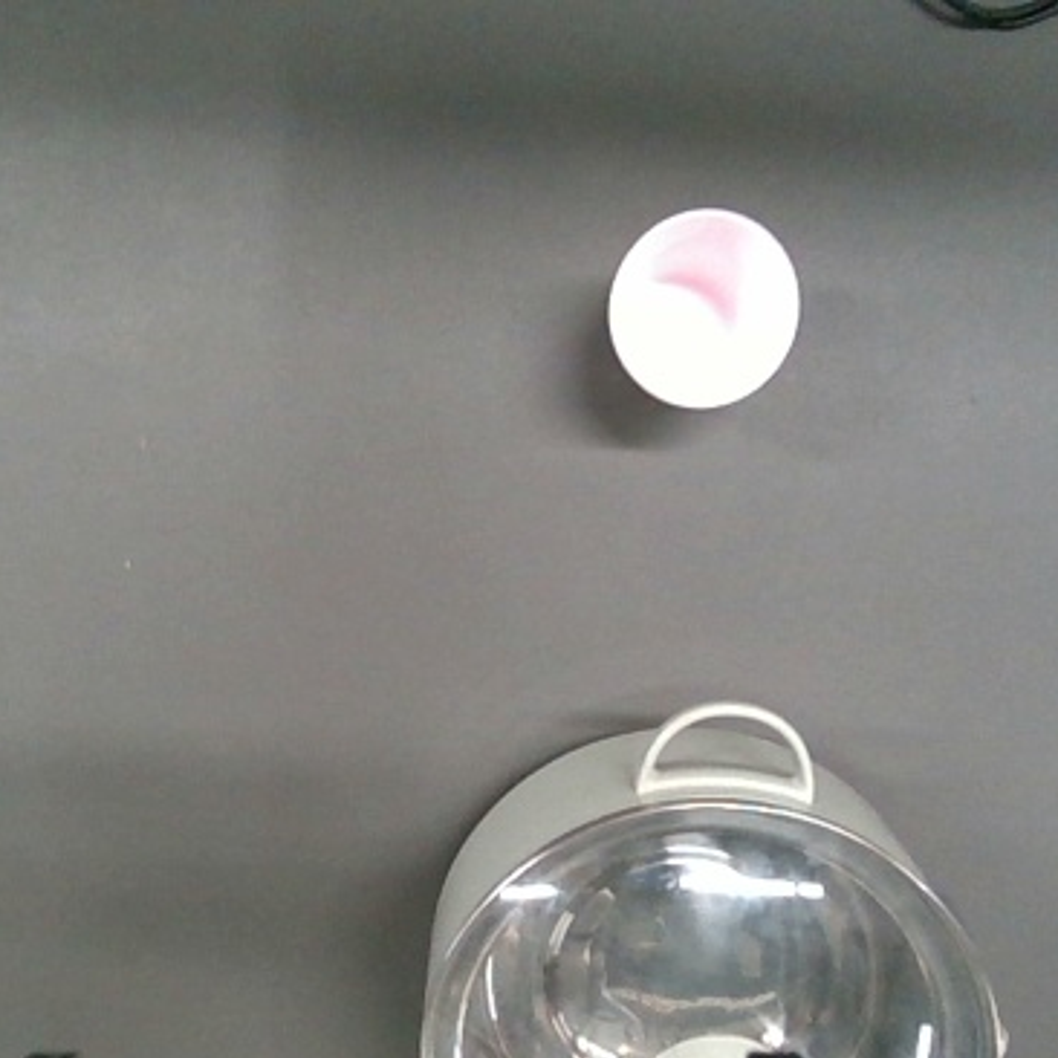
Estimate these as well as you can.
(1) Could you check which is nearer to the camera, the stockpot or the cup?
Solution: The stockpot.
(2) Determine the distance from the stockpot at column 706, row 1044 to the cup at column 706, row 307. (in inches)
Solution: 13.0 in.
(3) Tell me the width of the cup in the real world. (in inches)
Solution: 3.1 in.
